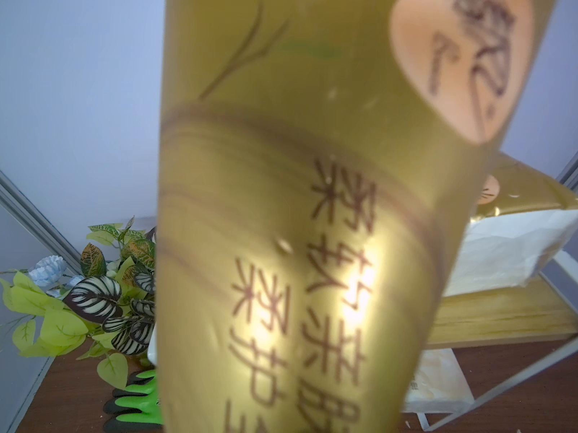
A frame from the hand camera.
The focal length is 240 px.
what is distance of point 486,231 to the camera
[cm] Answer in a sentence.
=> The camera is 15.1 cm from point 486,231.
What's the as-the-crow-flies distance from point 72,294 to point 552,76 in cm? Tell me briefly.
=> Around 79.1 cm.
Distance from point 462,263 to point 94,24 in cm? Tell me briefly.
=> Around 52.4 cm, point to point.
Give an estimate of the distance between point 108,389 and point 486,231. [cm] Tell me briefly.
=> Looks like 62.0 cm.
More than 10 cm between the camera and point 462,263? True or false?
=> True
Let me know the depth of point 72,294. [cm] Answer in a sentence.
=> I'd say 27.5 cm.
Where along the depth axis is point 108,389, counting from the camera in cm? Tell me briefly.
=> Around 42.5 cm.
